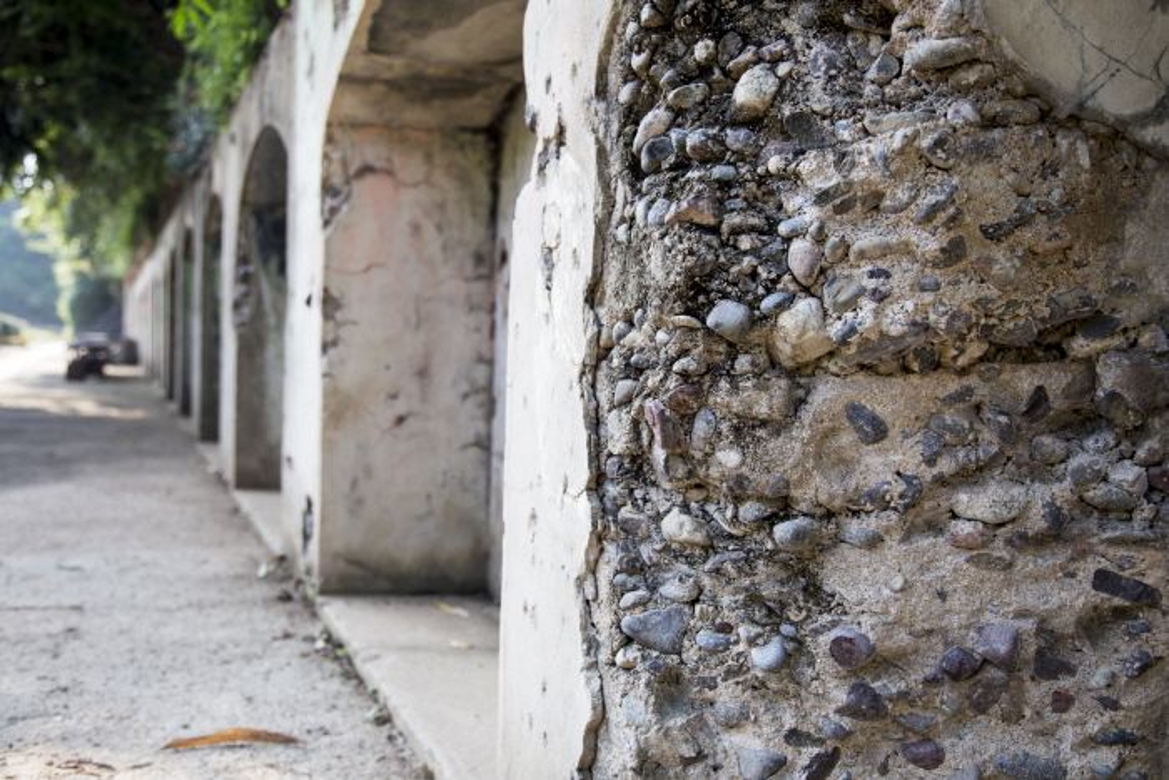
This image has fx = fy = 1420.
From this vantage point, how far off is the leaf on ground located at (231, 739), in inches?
Roughly 117.4 in.
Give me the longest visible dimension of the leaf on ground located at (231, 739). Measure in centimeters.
Roughly 28.4 cm.
